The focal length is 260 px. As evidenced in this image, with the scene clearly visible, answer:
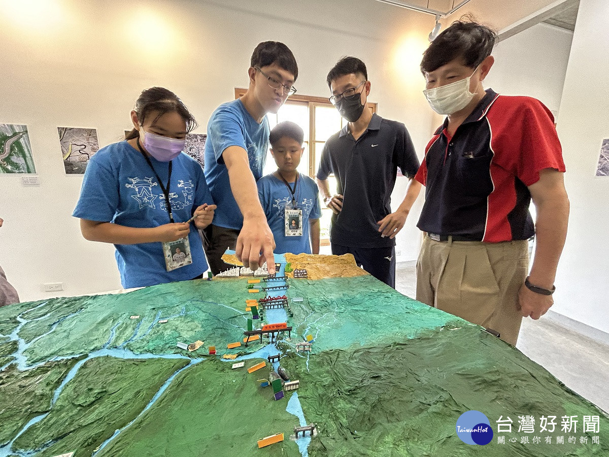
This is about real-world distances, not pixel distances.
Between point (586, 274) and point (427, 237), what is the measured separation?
7.08 feet

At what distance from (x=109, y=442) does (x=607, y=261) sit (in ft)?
10.9

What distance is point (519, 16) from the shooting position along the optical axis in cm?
270

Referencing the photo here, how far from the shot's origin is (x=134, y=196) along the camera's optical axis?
1.20m

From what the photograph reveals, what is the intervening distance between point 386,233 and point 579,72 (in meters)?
2.41

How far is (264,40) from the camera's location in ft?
9.53

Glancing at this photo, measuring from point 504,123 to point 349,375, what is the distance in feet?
3.28

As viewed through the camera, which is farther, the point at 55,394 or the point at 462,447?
the point at 55,394

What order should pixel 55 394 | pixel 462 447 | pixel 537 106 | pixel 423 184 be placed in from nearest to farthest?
pixel 462 447
pixel 55 394
pixel 537 106
pixel 423 184

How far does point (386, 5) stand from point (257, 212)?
3.91 metres

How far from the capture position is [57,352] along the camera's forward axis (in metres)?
0.81

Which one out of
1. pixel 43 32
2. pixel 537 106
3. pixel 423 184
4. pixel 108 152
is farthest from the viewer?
pixel 43 32

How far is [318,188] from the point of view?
2016mm

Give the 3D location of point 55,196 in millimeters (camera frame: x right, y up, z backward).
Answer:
(-2536, 328, -2643)

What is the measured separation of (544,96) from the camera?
11.6ft

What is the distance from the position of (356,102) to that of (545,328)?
272cm

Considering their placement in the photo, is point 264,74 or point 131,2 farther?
point 131,2

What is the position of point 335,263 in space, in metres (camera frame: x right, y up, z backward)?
(0.19, -0.21, -1.54)

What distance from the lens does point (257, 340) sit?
2.82 feet

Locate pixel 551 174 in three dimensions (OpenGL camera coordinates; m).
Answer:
(0.83, 0.18, -0.87)

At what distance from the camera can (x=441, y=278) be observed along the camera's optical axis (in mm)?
1143

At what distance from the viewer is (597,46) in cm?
208
